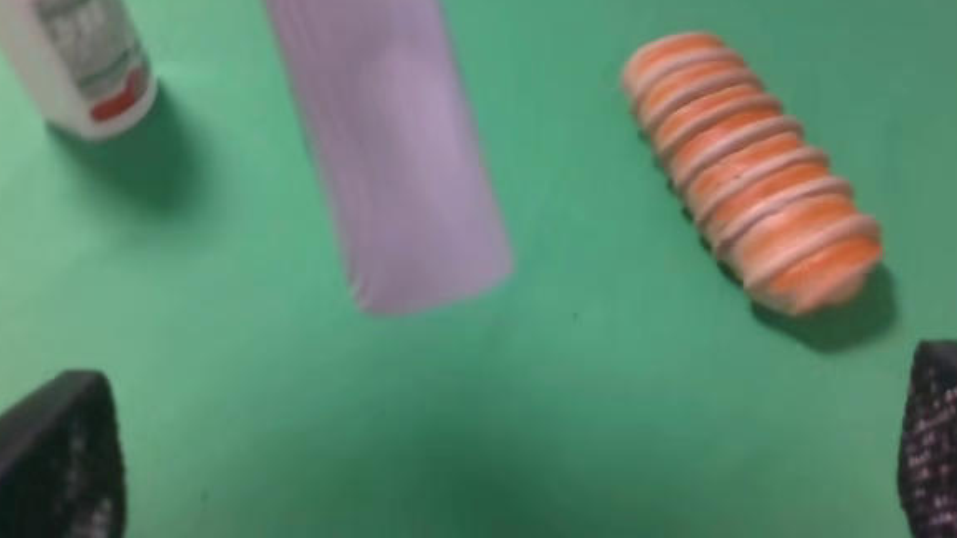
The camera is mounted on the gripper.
The orange ridged roll — how wide is it in reality, in cm? Round it. Number only.
Answer: 6
The orange ridged roll — real length, in cm? Round it. Number only.
Answer: 14
